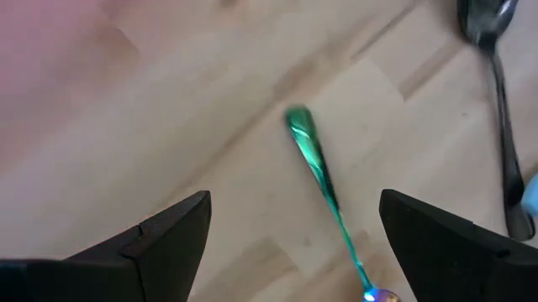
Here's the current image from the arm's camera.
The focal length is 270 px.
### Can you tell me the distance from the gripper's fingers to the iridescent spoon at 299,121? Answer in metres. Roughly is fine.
That's about 0.07 metres.

